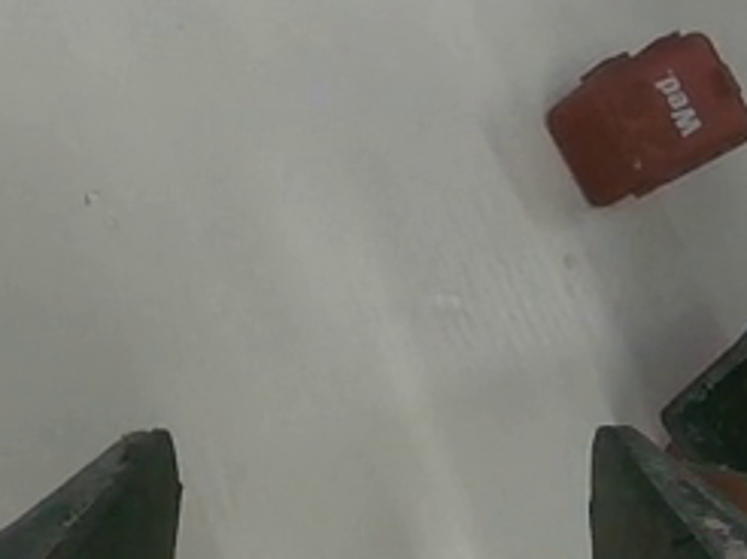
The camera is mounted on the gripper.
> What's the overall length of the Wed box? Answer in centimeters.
approx. 4.4 centimeters
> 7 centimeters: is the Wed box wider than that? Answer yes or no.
no
